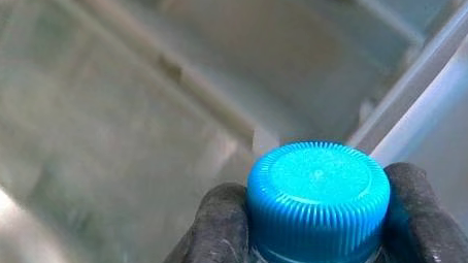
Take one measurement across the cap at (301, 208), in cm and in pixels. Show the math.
Actual size ≈ 2.7 cm
Opposite edges: (249, 206), (384, 213)
Size in the image = √((384 - 249)² + (213 - 206)²) = 135 px
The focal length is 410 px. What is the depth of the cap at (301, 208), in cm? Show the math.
Distance from the camera = focal length × actual size / size in the image = 410 × 2.7 / 135 = 8.2 cm
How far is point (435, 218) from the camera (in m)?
0.073
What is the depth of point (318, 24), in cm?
60.0
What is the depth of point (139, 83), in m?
0.418
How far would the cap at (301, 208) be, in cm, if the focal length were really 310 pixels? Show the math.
Distance from the camera = focal length × actual size / size in the image = 310 × 2.7 / 135 = 6.2 cm
